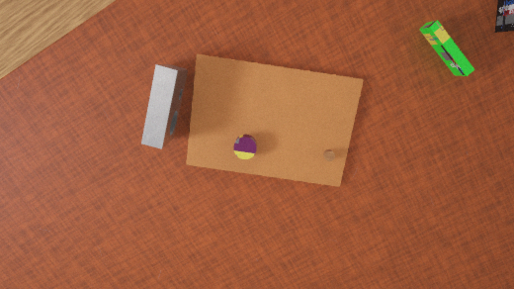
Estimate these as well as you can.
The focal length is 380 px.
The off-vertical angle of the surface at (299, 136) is 90°.
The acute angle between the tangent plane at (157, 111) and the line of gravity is 90°.
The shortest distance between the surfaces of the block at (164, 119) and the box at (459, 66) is 268 mm.
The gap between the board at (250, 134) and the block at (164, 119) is 9 mm.
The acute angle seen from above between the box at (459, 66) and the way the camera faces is 46°.
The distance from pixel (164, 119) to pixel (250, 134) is 106 mm.
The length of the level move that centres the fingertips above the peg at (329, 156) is 88 mm.
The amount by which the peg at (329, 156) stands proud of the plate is 11 mm.
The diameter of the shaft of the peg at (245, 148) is 27 mm.
